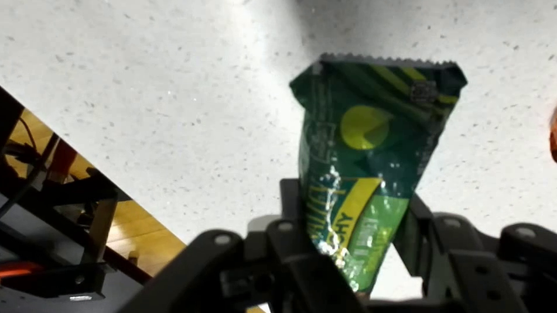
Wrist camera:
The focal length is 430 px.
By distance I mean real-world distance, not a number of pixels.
line length the spot at [0, 212] to the spot at [480, 85] - 0.326 meters
distance the shiny green oblong wrapped bar located at [376, 129] to the speckled white countertop located at [168, 129] - 0.144 meters
depth of the speckled white countertop located at [168, 129] - 0.238 meters
the spot at [480, 85] depth (from camera) - 0.220 meters
the shiny green oblong wrapped bar located at [376, 129] z distance from camera - 0.126 meters
